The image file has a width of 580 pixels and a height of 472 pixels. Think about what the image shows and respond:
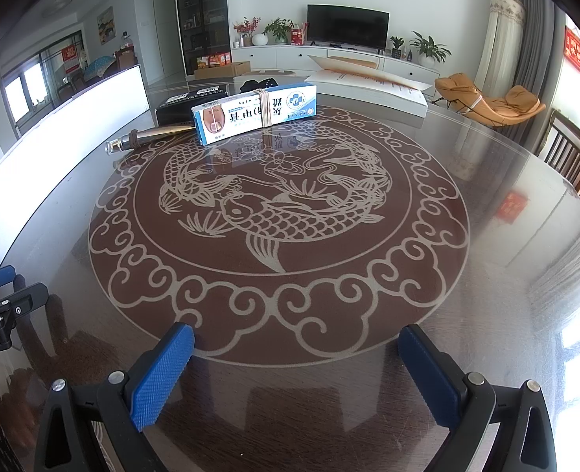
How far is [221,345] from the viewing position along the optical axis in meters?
0.11

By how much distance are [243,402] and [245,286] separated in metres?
0.06

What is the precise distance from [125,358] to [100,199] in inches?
6.93

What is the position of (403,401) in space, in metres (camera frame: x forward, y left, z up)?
(0.086, -0.054, -0.078)

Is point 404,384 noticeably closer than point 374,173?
Yes

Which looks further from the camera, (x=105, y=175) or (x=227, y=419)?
(x=105, y=175)

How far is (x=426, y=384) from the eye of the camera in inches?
2.75

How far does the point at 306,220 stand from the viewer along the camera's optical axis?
0.16 metres

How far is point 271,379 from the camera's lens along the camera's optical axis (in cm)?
9.7

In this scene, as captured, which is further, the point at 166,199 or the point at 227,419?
the point at 166,199

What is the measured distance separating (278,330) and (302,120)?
9.72 inches

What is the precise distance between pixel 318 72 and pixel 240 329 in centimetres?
46.1

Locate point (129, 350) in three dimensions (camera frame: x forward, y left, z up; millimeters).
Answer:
(102, 91, -62)

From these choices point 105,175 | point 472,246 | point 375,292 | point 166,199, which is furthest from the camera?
point 105,175

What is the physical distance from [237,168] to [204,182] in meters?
0.03

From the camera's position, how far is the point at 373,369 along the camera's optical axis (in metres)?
0.10

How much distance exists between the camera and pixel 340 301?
0.12 meters

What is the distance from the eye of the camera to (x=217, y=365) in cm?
10.1

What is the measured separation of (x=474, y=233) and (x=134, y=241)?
26.5 cm

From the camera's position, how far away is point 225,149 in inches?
9.02

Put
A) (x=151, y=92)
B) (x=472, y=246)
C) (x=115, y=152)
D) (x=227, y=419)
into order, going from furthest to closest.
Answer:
(x=151, y=92) → (x=115, y=152) → (x=472, y=246) → (x=227, y=419)

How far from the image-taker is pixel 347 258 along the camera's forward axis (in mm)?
141

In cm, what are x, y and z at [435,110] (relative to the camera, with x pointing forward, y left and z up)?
(36.1, -27.6, 25.1)
